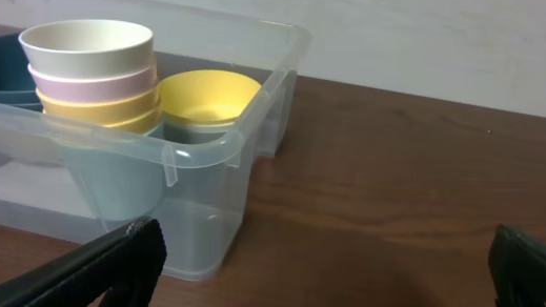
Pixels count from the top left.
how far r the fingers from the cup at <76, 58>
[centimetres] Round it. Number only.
18

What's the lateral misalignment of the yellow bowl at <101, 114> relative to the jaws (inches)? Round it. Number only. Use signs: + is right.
-6

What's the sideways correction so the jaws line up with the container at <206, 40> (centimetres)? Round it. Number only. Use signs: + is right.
-15

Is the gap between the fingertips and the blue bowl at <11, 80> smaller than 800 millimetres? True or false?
true

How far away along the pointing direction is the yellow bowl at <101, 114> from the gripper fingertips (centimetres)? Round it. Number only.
12

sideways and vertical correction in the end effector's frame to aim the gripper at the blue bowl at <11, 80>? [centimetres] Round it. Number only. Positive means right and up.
[-31, -3]

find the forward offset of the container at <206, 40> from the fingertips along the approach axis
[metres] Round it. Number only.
0.36

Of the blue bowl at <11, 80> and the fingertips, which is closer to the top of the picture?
the blue bowl at <11, 80>

